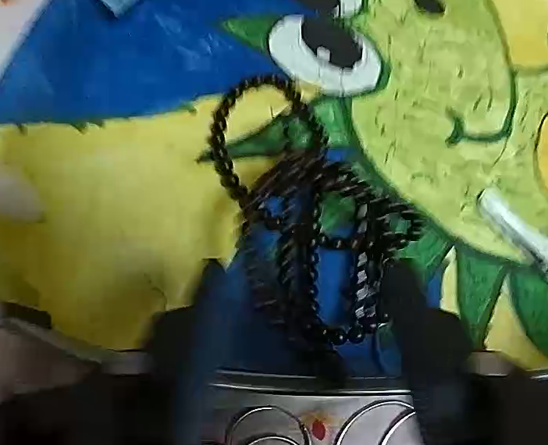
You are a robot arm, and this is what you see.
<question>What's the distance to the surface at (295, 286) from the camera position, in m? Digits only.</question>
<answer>0.167</answer>
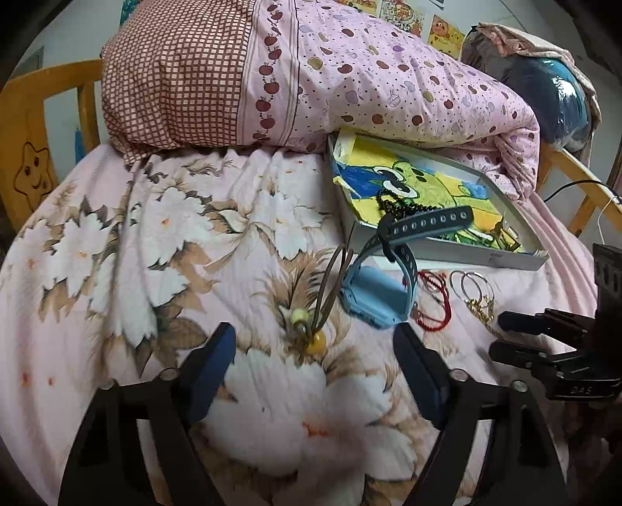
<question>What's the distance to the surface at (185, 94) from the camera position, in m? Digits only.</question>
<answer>0.216</answer>
